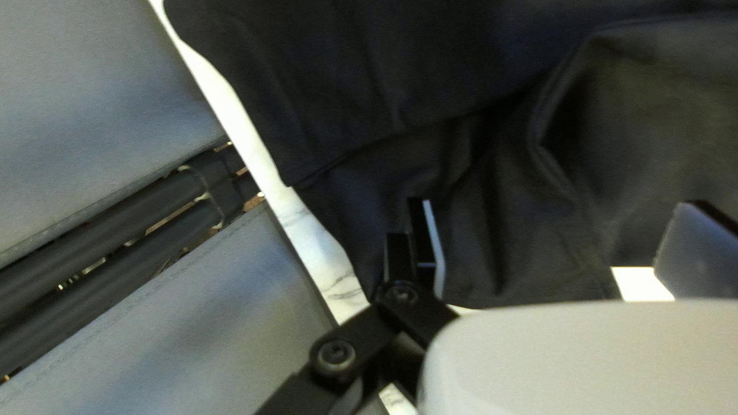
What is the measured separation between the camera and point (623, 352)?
0.068m

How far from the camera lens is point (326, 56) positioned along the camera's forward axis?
20.3 centimetres

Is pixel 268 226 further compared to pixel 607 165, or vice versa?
pixel 268 226

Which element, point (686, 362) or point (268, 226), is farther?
point (268, 226)

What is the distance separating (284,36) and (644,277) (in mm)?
209

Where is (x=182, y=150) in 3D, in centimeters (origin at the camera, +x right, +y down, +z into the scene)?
(-12.1, -4.3, 26.6)

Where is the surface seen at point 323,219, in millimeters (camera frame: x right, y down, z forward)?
(-29, 1, 256)

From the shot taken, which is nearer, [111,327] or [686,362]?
[686,362]

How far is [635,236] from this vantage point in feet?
0.590

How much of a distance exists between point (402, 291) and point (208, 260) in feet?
0.701

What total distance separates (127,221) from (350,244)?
4.99 inches

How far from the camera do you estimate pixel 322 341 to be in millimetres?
95

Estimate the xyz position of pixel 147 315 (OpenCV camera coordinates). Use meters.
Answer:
(-0.133, 0.058, 0.246)

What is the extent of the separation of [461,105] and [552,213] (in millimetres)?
65

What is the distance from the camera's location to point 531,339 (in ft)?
0.234

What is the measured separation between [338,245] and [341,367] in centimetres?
18.9

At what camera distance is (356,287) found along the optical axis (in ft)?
0.958

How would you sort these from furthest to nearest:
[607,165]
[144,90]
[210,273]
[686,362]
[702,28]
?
[210,273] → [144,90] → [607,165] → [702,28] → [686,362]

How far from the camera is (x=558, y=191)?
0.182 m

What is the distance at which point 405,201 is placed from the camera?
0.219 metres

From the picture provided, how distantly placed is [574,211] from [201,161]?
0.223 m

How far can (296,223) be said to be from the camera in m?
0.286

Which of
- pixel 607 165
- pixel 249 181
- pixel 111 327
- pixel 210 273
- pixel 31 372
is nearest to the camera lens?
pixel 607 165
